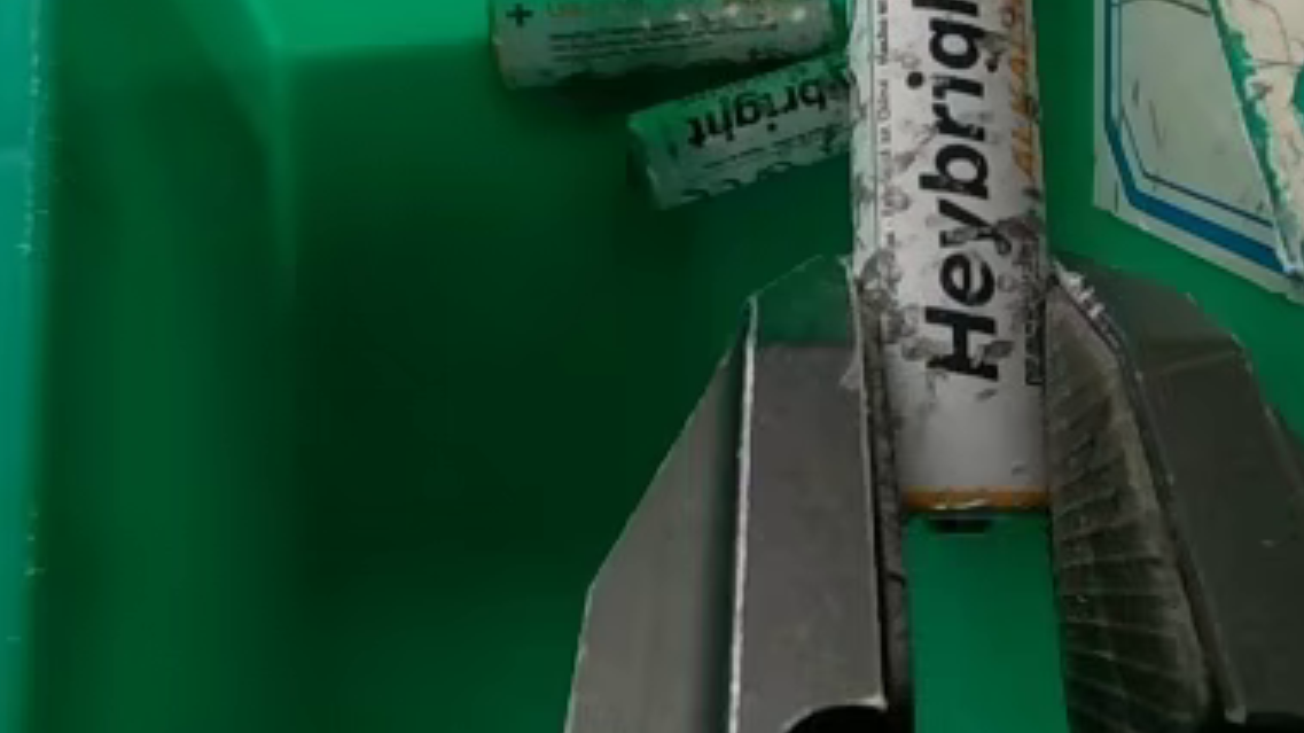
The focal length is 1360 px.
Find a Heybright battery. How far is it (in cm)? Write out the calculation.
Pixel: (944, 221)
Opposite edges: (855, 186), (1040, 178)
Apparent span = √((1040 - 855)² + (186 - 178)²) = 185 px
Actual span ≈ 1.3 cm
Distance = focal length × actual span / apparent span = 1360 × 1.3 / 185 = 9.6 cm
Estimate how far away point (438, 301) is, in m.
0.18
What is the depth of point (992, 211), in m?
0.10
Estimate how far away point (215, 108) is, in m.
0.17
